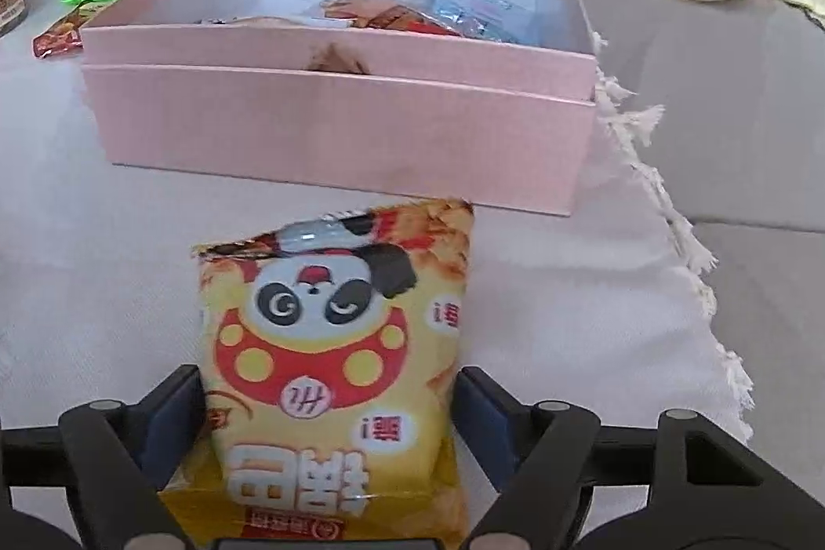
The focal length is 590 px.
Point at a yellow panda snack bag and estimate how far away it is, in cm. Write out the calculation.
Location: (336, 361)
Edge pixels: (199, 368), (457, 374)
Size in pixels = √((457 - 199)² + (374 - 368)²) = 258 px
True size ≈ 5.2 cm
Depth = focal length · true size / size in pixels = 590 · 5.2 / 258 = 11.9 cm
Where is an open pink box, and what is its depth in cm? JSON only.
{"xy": [343, 86], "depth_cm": 19.8}
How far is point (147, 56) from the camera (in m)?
0.209
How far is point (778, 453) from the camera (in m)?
0.199
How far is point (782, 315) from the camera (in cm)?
26.6
